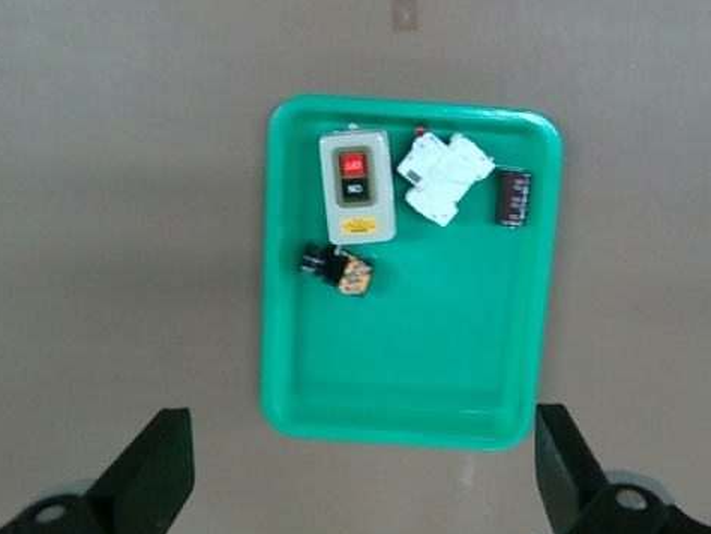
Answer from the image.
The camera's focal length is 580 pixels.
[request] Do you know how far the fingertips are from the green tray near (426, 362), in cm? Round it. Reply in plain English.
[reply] That's about 43 centimeters.
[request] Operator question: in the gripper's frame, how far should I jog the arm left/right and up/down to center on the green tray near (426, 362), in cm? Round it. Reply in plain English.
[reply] The gripper should go 3 centimeters right and 14 centimeters down.
